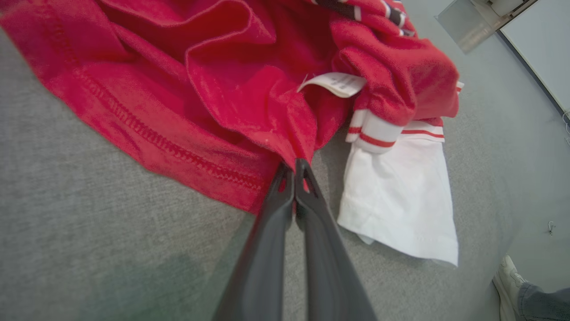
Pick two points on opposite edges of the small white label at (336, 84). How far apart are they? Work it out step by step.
Real size ≈ 2.6 cm
Edges: (309, 80), (361, 88)
Size in the image = √((361 - 309)² + (88 - 80)²) = 53 px
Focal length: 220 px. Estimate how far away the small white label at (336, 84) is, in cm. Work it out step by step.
Depth = focal length · real size / size in the image = 220 · 2.6 / 53 = 10.8 cm
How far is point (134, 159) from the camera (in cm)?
9.4
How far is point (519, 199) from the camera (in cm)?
29.0
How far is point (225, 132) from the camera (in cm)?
11.1
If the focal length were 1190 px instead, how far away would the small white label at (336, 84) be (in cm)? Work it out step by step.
Depth = focal length · real size / size in the image = 1190 · 2.6 / 53 = 58.4 cm
